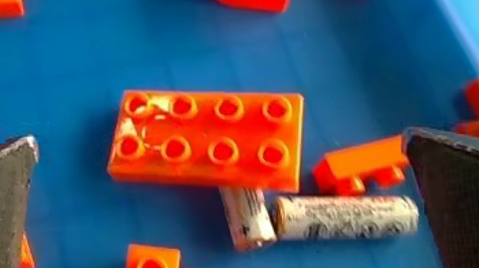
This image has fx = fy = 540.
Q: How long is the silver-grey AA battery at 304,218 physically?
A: It's about 4.9 centimetres long.
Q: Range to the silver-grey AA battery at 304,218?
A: Approximately 17.6 centimetres.
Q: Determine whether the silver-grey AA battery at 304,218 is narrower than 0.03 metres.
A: yes
